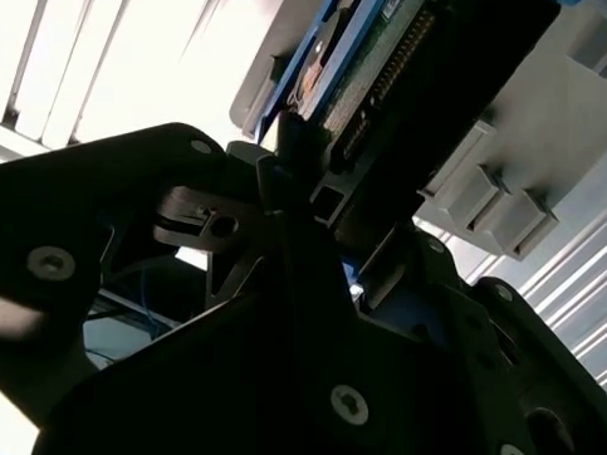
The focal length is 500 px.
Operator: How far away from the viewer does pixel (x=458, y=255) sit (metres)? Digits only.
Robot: 0.34
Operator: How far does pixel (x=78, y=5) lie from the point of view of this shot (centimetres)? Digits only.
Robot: 26
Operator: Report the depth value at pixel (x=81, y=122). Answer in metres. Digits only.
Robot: 0.30
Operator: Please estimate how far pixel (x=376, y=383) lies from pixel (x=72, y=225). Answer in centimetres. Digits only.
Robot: 5
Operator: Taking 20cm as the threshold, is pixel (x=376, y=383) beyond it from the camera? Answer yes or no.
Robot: no
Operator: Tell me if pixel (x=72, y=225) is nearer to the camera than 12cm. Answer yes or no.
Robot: yes
